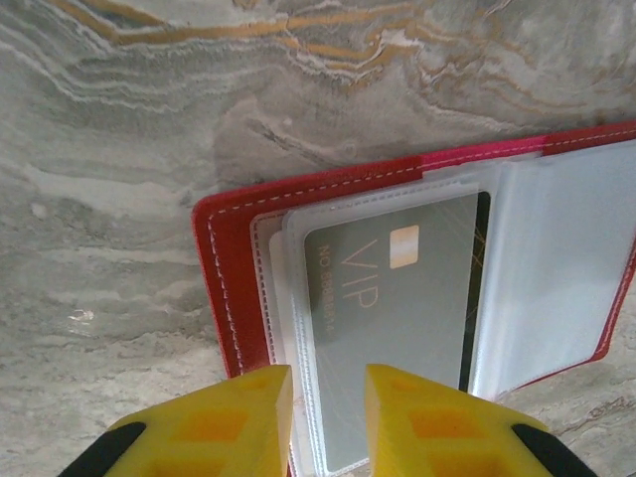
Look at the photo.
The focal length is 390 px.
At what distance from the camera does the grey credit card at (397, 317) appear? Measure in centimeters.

11.0 centimeters.

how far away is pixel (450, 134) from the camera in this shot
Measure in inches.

4.1 inches.

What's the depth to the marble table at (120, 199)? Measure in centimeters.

8.1 centimeters.

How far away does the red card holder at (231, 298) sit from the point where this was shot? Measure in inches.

3.6 inches.

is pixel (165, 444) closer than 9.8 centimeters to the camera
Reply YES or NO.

YES.

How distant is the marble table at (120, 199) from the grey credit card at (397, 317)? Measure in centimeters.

7.6 centimeters.

